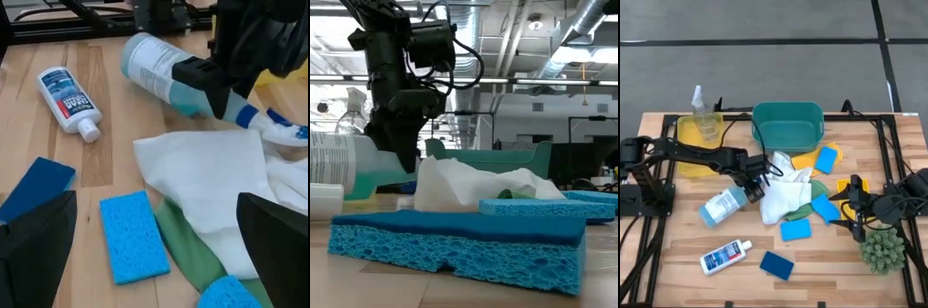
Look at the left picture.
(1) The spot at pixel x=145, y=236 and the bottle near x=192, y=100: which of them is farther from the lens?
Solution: The bottle near x=192, y=100
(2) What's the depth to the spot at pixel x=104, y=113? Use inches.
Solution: ~18.9 inches
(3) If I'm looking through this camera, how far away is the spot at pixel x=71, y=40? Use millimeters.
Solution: ~633 millimeters
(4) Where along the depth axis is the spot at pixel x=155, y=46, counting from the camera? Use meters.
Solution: ~0.455 meters
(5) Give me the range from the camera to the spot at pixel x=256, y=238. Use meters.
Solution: ~0.095 meters
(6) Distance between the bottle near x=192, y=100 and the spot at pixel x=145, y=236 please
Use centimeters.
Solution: ~20.6 centimeters
